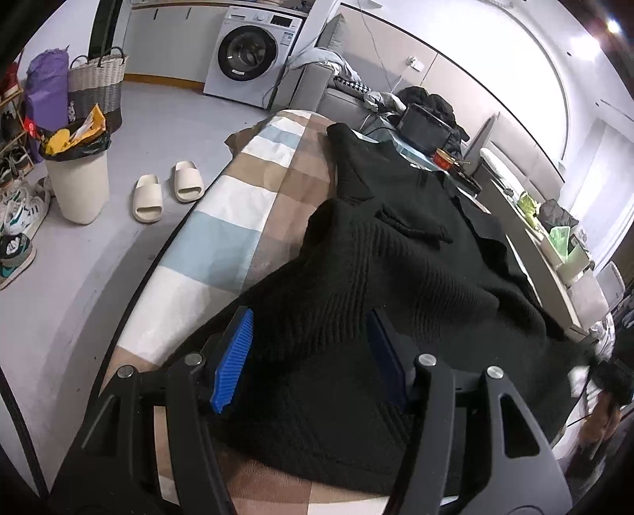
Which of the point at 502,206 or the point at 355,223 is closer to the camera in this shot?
the point at 355,223

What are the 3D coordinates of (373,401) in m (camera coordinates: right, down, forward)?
(0.042, 0.098, 0.135)

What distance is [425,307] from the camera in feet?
0.616

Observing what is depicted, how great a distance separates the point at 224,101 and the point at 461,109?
2.544m

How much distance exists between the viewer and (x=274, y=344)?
0.136m

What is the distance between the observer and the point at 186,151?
1183mm

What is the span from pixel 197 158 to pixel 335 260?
130.1 cm

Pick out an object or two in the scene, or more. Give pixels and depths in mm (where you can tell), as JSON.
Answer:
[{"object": "counter", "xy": [543, 269]}, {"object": "black knitted sweater", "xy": [396, 245], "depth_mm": 186}, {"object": "sofa", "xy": [342, 105], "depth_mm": 1688}, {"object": "washing machine", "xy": [247, 55], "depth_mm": 1603}, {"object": "woven basket", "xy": [97, 84]}, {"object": "white bin", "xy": [77, 178]}]

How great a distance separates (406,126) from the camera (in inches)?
49.02

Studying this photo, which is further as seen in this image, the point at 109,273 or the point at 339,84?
the point at 339,84

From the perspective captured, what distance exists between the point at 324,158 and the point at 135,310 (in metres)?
0.363

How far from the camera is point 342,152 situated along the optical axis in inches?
14.96

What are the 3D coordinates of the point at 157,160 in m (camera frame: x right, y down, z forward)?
(-0.800, -0.481, 1.045)

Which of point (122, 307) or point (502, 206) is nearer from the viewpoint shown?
point (122, 307)

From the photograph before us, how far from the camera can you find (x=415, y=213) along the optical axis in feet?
1.033

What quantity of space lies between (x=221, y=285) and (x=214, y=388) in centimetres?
12.5

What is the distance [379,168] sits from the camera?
0.393m

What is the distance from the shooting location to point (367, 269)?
0.175 meters
